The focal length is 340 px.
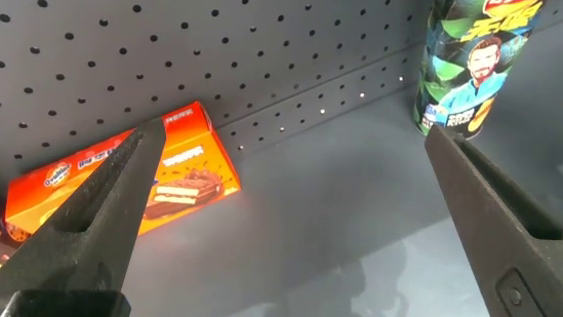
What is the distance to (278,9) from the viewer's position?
27.3 cm

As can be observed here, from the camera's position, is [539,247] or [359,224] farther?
[359,224]

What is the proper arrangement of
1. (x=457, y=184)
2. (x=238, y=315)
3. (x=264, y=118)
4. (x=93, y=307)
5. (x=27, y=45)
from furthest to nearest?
1. (x=264, y=118)
2. (x=238, y=315)
3. (x=27, y=45)
4. (x=457, y=184)
5. (x=93, y=307)

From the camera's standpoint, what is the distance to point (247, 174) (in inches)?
14.37

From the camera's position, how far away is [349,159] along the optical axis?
0.355m

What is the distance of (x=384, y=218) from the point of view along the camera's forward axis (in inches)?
12.29

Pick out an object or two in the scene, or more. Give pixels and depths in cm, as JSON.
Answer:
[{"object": "orange box", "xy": [183, 177], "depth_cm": 30.8}, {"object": "chip can", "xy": [479, 56], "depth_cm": 27.3}]

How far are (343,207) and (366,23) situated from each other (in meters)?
0.175

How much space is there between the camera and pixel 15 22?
208mm

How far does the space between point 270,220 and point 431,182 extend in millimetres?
159

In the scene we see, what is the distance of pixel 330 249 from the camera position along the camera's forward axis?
0.302 m

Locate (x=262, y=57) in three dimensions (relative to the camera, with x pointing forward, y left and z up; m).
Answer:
(0.301, 0.017, 0.091)

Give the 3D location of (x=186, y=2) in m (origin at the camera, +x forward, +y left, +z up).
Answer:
(0.241, 0.070, 0.115)

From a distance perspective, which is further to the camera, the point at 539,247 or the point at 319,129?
the point at 319,129

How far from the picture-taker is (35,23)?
0.213 m

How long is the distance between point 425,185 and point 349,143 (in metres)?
0.087

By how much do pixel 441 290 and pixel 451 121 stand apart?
0.151m

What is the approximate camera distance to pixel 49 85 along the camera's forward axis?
0.246m
